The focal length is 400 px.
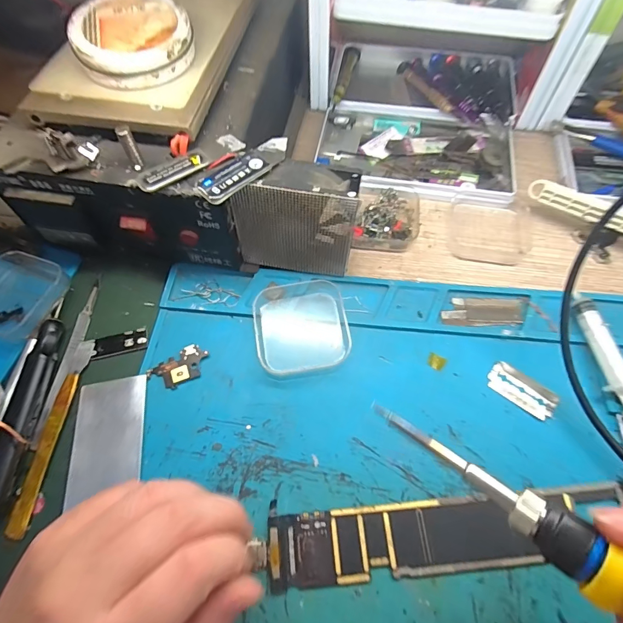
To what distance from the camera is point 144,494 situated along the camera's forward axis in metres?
0.179

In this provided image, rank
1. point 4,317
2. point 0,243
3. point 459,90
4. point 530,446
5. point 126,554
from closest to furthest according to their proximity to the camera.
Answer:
point 126,554 < point 530,446 < point 4,317 < point 0,243 < point 459,90

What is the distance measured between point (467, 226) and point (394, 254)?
0.070 meters

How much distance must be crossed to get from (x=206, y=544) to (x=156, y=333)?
0.161 m

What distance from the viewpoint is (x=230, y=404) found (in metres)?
0.261

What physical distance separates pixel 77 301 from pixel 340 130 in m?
0.282

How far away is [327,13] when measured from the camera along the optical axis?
1.064 feet

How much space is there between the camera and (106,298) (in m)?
0.303

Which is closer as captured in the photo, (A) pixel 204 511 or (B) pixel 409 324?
(A) pixel 204 511

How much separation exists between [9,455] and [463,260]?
1.112 feet

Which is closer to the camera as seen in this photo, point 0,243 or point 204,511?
point 204,511

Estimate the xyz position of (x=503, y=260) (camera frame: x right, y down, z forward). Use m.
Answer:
(0.155, -0.041, 0.319)

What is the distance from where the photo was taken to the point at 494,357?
0.900 feet

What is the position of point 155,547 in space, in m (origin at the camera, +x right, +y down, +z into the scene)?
(-0.063, 0.096, 0.161)

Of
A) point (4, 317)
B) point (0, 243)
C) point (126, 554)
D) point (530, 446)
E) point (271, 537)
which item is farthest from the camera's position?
point (0, 243)

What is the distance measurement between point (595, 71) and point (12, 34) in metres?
0.617

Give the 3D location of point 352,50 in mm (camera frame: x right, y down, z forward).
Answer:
(45, -283, 430)

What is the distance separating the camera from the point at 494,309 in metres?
0.291

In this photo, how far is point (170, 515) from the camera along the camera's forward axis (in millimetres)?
168

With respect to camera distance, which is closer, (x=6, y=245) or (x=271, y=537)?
(x=271, y=537)

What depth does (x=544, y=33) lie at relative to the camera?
31.9 cm

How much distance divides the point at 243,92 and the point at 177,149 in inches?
2.91

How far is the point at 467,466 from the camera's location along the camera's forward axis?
0.510ft
